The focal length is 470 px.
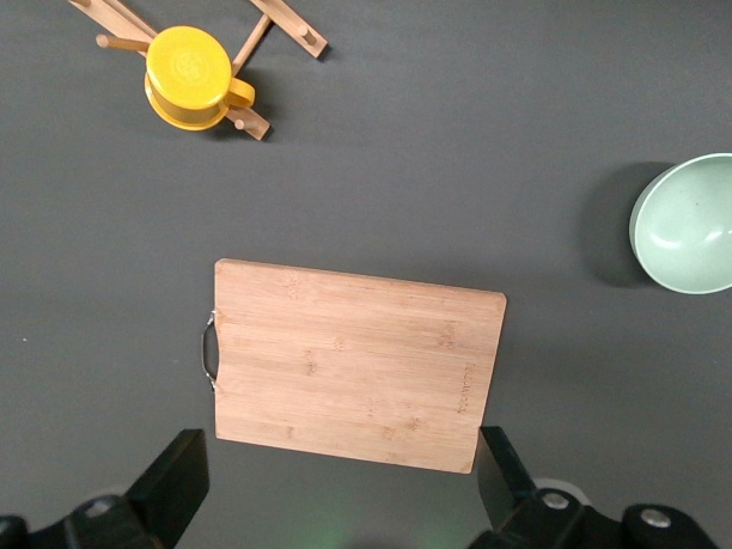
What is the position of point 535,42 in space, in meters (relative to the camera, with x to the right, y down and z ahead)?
(0.165, -0.226, 0.451)

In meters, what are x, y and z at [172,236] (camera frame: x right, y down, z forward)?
(-0.223, -0.044, 0.537)

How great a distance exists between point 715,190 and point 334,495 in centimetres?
57.1

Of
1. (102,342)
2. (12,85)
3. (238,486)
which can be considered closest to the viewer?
(12,85)

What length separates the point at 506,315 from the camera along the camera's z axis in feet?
1.73

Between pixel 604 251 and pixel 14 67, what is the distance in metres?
0.66

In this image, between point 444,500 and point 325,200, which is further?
point 444,500

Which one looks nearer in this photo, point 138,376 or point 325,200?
point 325,200

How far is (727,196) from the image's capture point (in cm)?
45.5

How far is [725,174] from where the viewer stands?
444mm

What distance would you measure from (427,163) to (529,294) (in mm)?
186

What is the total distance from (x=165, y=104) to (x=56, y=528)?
0.38 metres

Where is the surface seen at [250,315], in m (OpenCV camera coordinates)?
(-0.135, 0.048, 0.542)

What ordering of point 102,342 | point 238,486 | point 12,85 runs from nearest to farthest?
point 12,85 < point 102,342 < point 238,486

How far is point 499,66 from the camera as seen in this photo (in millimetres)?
459

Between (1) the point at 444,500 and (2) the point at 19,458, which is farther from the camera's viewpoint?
(2) the point at 19,458

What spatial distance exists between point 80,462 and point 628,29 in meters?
0.84

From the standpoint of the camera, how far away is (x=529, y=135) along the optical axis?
47.4 cm

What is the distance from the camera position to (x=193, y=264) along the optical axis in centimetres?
54.4

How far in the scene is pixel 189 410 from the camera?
1.966 feet

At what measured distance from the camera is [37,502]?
0.67 m

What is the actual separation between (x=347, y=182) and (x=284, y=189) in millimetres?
71

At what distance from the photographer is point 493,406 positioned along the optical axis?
0.56 meters
